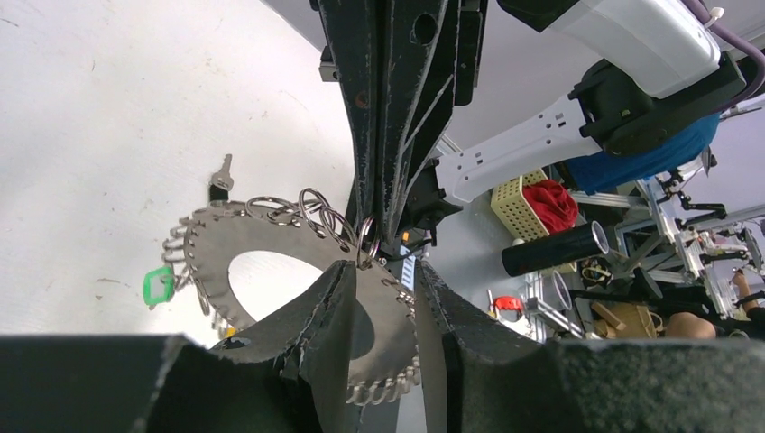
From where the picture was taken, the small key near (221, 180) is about 0.467 m away.
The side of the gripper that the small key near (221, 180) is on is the left.
